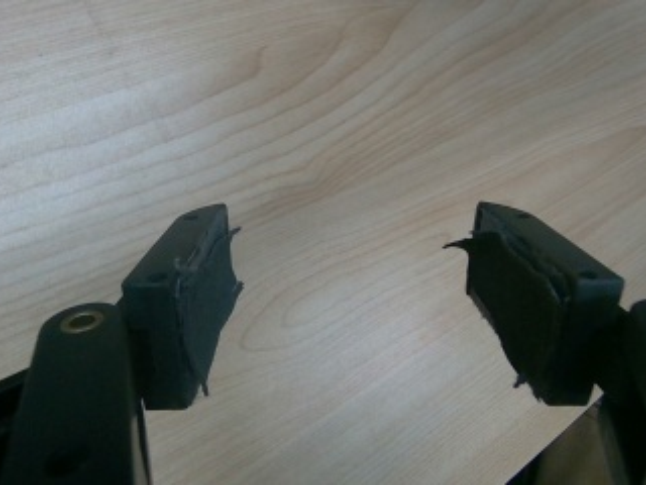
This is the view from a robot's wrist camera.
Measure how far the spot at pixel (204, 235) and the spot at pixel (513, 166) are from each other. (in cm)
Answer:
approx. 22.5 centimeters
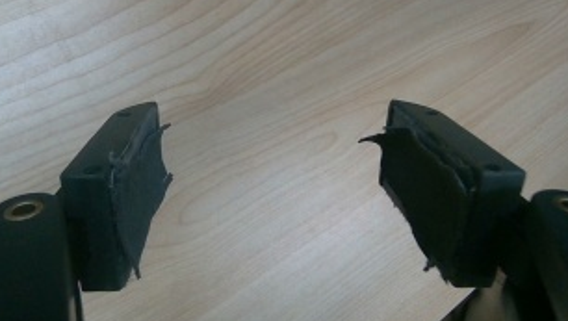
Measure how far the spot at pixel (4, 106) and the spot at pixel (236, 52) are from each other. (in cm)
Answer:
approx. 12.2 centimeters
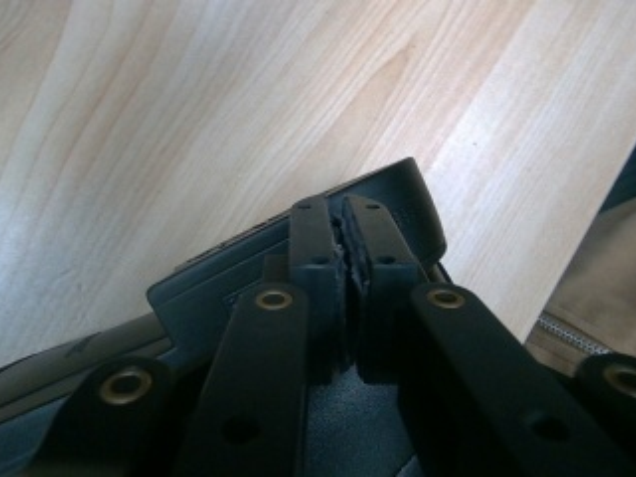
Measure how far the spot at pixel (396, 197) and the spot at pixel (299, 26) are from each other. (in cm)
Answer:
approx. 11.3 centimeters
